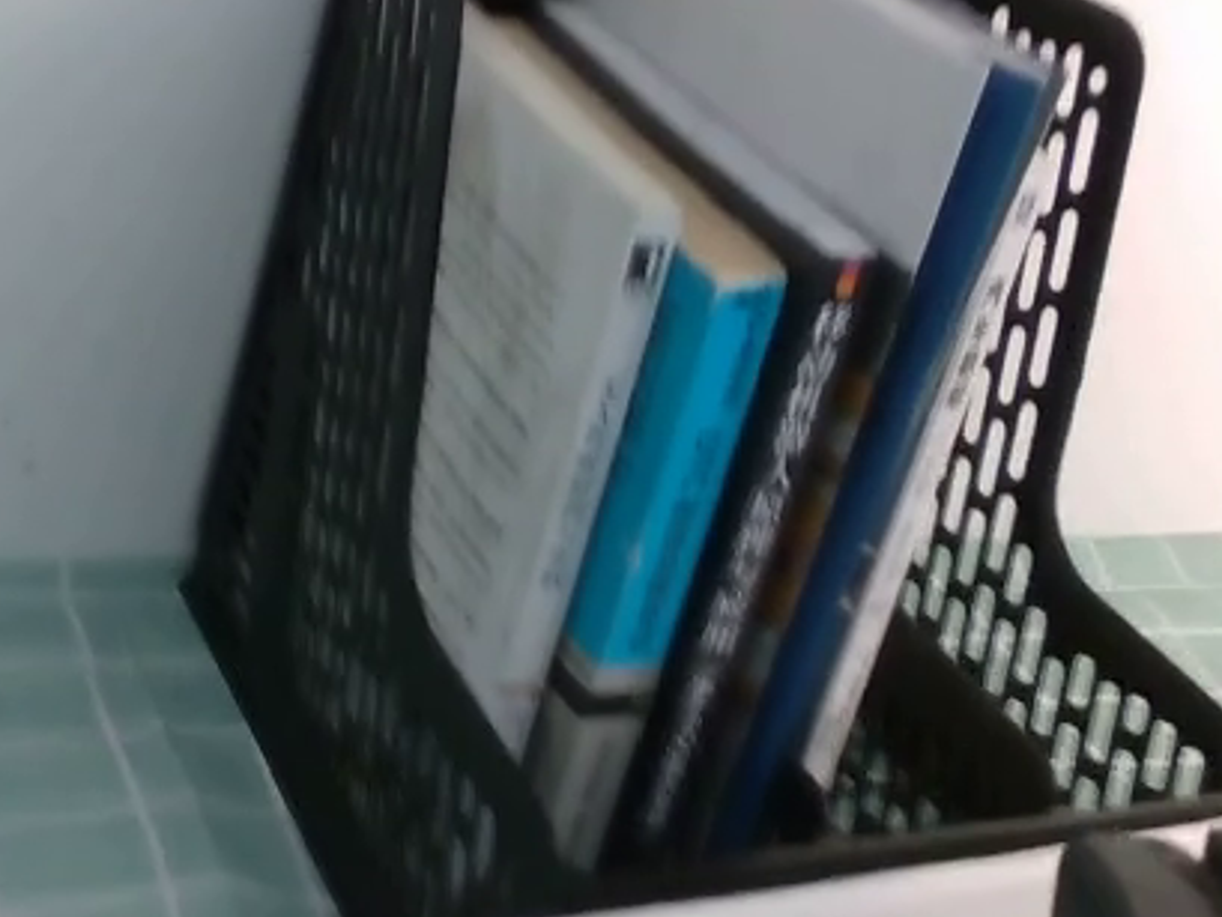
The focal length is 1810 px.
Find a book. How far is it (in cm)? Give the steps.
Position in the image: (560, 228)
Edge pixels: (501, 737), (575, 99)
Span in pixels = sqrt((575 - 501)**2 + (737 - 99)**2) = 642 px
Actual span ~ 15.9 cm
Distance = focal length * actual span / span in pixels = 1810 * 15.9 / 642 = 44.8 cm
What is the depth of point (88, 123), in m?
0.555
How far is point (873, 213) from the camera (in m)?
0.401
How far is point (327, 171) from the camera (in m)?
0.553
